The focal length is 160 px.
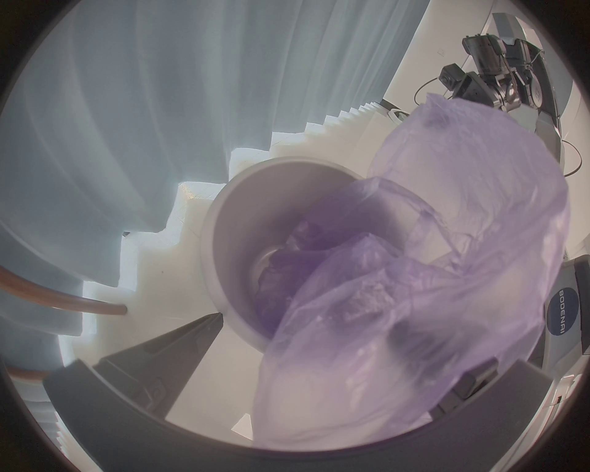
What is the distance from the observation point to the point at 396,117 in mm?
1164

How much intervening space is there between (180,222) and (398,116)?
2.00 m

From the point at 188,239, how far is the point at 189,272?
0.09 meters

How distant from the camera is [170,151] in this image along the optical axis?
28.0cm

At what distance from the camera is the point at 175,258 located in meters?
0.32

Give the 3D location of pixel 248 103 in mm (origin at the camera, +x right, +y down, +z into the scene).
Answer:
(-131, -376, 361)

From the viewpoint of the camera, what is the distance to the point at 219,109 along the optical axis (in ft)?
0.78

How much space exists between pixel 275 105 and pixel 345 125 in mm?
667

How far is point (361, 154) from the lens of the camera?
2.364 ft

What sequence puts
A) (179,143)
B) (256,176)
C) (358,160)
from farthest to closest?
(358,160) → (179,143) → (256,176)

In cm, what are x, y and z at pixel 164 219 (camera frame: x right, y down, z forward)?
(-29.9, -3.7, 30.1)

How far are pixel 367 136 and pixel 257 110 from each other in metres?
0.77

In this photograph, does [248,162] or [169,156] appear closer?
[169,156]

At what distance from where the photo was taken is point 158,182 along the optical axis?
0.845 ft

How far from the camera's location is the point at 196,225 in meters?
0.37

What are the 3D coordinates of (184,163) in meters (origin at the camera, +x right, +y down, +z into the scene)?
(-0.277, -0.183, 0.328)

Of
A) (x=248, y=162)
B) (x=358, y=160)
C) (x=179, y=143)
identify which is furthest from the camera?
(x=358, y=160)

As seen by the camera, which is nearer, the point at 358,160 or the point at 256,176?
the point at 256,176

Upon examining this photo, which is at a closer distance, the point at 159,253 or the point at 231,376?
the point at 231,376

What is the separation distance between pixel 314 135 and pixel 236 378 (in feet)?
3.10

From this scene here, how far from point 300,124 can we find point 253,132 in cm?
25.0

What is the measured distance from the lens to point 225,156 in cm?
34.3

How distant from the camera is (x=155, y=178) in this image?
0.25 metres
